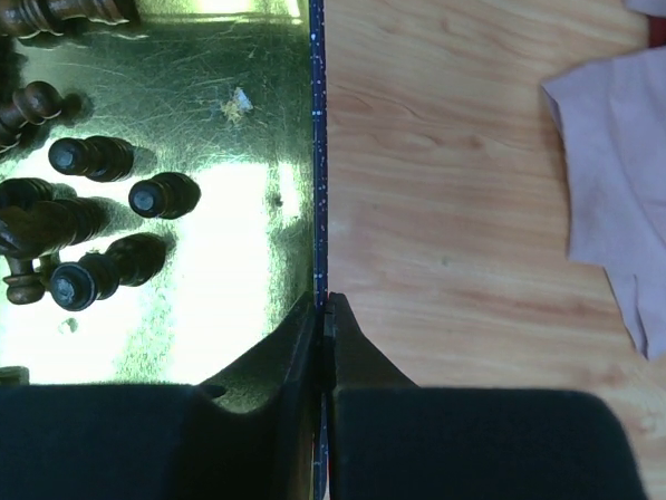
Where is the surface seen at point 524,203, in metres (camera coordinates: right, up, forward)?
(0.144, 0.035, 0.355)

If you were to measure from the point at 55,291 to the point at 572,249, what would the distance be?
34.5 centimetres

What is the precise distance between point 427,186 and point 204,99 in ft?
0.69

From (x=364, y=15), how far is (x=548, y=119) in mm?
155

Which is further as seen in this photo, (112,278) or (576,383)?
(576,383)

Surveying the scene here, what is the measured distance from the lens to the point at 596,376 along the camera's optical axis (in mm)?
390

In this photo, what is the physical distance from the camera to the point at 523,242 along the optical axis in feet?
1.18

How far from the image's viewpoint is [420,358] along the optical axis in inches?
14.15

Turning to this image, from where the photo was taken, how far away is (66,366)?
0.17 meters

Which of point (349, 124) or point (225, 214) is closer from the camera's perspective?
point (225, 214)

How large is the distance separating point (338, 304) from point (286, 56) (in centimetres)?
8.3

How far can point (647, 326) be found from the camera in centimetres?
37.9

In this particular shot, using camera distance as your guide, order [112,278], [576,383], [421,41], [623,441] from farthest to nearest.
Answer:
[576,383], [421,41], [112,278], [623,441]

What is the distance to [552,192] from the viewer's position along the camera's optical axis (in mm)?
358

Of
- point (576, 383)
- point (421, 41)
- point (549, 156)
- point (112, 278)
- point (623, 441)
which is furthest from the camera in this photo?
point (576, 383)

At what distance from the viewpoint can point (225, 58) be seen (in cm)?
15.6

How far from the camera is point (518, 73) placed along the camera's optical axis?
339 millimetres

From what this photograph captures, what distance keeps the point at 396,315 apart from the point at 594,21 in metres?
0.26

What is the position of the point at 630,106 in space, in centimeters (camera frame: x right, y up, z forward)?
(21.6, 10.4, 33.9)

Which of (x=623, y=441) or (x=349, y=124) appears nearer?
(x=623, y=441)

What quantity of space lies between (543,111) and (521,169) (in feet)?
0.15

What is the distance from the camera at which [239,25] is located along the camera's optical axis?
0.505ft

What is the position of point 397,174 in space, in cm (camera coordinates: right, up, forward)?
(4.6, 5.3, 33.4)
